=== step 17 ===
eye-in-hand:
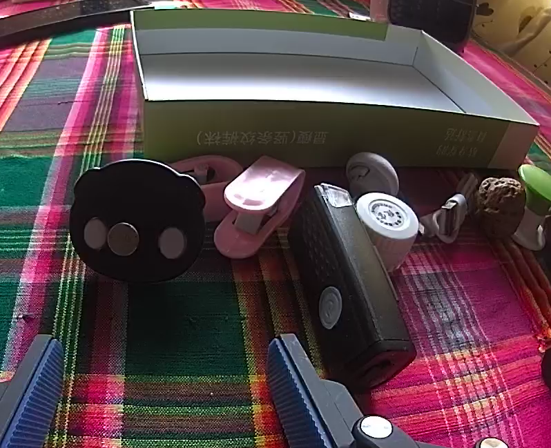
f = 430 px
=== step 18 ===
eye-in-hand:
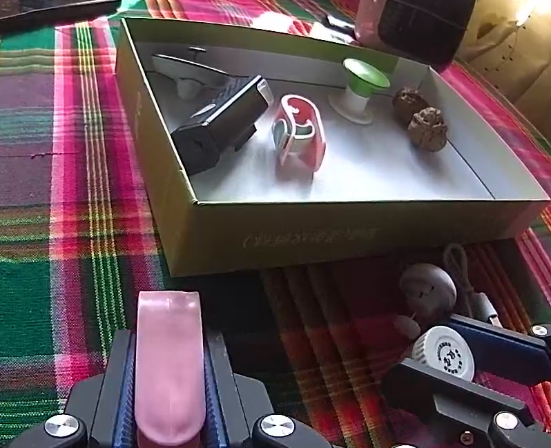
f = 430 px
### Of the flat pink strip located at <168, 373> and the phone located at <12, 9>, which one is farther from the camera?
The phone.

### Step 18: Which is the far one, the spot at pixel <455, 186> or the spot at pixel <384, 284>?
The spot at pixel <455, 186>.

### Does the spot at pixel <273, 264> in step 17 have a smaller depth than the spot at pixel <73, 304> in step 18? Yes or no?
No.

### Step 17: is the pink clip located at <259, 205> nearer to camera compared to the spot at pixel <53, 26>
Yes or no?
Yes.

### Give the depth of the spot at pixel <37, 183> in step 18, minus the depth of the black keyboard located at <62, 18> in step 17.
-0.157 m.

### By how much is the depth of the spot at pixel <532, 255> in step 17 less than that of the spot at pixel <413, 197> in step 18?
0.042 m.

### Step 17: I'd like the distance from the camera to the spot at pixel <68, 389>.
0.105 m.

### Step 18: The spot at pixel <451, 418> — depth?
0.114 m.

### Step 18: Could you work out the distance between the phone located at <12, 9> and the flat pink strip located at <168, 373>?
0.275 m.

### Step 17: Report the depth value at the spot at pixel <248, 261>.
0.156 m.

